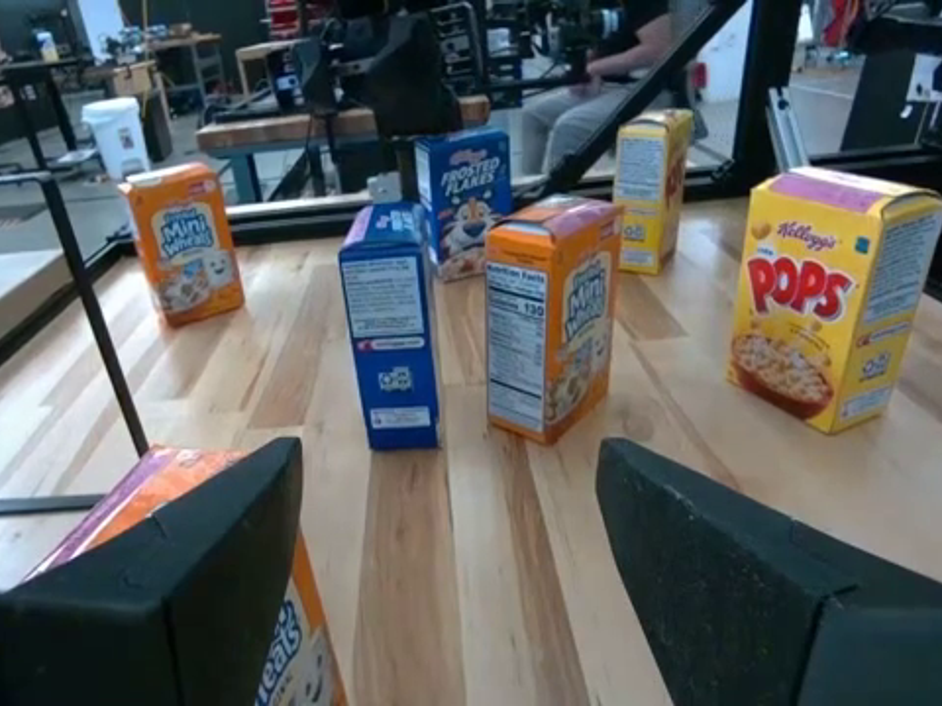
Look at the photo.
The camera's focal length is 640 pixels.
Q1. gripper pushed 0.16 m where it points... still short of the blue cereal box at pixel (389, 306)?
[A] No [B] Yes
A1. B

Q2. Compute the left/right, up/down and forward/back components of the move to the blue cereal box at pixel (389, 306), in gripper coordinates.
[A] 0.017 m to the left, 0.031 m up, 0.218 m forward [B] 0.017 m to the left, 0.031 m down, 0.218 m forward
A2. B

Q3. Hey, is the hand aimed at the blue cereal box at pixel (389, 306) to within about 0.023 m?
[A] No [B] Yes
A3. A

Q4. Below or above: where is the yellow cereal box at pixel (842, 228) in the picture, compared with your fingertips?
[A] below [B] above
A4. B

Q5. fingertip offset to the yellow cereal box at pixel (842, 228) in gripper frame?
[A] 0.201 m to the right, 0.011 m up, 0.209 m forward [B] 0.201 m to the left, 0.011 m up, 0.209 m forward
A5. A

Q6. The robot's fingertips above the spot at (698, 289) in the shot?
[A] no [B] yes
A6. A

